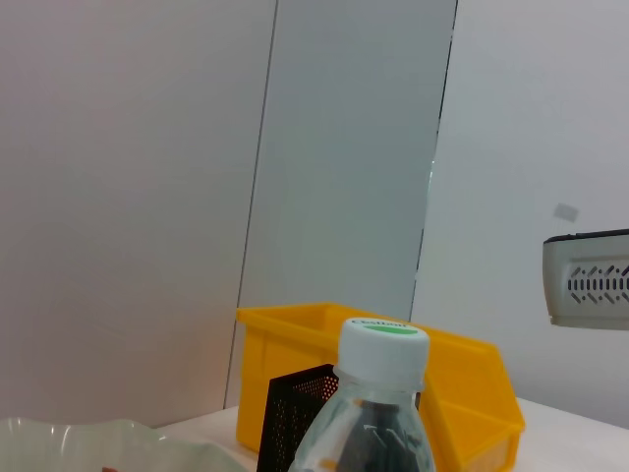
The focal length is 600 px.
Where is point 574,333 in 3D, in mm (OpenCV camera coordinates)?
(377, 134, 856)

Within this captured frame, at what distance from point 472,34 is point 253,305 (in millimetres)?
580

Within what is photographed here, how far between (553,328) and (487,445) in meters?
0.473

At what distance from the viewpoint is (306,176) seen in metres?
0.682

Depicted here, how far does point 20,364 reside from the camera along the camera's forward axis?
433 mm

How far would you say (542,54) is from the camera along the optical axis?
0.885 meters

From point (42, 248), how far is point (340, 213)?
15.46 inches

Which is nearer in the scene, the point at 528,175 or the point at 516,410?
the point at 516,410

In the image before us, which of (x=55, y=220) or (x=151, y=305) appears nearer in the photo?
(x=55, y=220)

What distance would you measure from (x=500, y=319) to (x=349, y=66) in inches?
17.33

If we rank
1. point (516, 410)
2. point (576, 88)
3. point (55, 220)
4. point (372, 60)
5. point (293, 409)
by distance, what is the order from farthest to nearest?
1. point (576, 88)
2. point (372, 60)
3. point (516, 410)
4. point (55, 220)
5. point (293, 409)

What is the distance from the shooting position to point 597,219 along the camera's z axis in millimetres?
849

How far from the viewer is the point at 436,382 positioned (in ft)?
1.780

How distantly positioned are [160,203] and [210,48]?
0.486 ft

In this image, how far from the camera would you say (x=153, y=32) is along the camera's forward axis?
48.9cm

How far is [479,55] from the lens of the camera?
92.7 centimetres

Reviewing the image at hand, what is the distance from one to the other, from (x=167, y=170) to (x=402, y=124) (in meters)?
0.436

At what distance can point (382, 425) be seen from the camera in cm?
20.2

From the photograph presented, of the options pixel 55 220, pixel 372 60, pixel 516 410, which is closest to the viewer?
pixel 55 220

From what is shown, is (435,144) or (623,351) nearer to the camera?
(623,351)

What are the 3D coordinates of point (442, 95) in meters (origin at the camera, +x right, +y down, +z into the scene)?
(0.213, -0.227, 0.951)

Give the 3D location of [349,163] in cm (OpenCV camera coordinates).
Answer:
(5.2, -9.5, 75.3)

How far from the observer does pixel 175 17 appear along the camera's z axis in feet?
1.657
